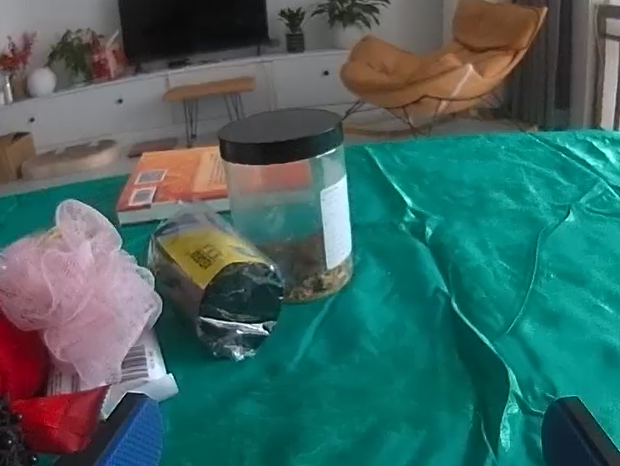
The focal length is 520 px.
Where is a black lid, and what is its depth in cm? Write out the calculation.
Position in the image: (281, 138)
Opposite edges: (218, 145), (341, 128)
Apparent size = √((341 - 218)² + (145 - 128)²) = 124 px
True size ≈ 7.8 cm
Depth = focal length × true size / apparent size = 520 × 7.8 / 124 = 32.7 cm
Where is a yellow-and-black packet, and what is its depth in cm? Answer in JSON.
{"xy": [222, 282], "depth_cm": 28.1}
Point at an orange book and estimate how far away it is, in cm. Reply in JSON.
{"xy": [181, 182], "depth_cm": 51.7}
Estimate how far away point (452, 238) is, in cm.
41.8
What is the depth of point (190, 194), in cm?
49.3
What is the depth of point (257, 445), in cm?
24.0
